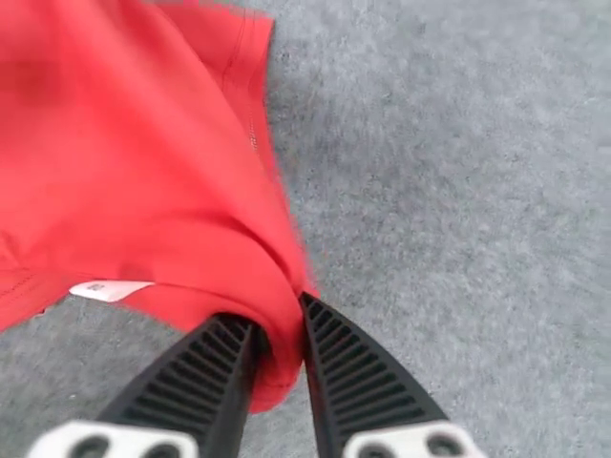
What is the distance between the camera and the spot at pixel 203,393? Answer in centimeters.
8.8
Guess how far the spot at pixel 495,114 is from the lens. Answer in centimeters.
35.1
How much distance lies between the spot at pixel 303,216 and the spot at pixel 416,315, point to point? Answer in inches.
4.8
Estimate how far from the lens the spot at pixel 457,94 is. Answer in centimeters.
33.9
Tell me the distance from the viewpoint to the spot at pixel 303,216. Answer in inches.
12.2
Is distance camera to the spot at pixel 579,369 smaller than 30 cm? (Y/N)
N
